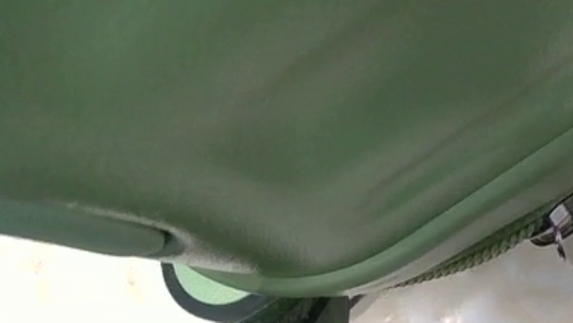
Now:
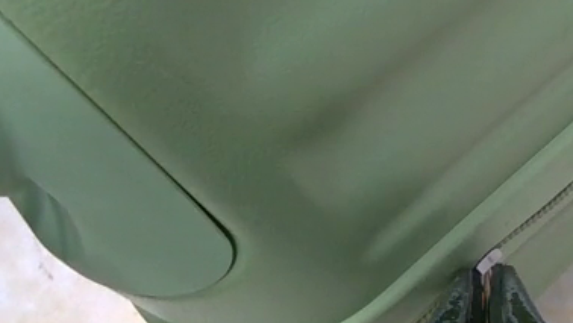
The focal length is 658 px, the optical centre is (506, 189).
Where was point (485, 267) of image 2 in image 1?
moved
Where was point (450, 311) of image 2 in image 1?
on the gripper
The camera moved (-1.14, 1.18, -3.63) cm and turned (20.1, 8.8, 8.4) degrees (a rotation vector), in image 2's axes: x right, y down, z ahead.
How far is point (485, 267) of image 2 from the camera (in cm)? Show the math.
Match in image 1: it moved, so can't triangulate
Estimated depth ≈ 15.2 cm
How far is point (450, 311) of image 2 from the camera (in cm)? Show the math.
Match in image 1: it moves with the camera, so can't triangulate
Estimated depth ≈ 11.2 cm
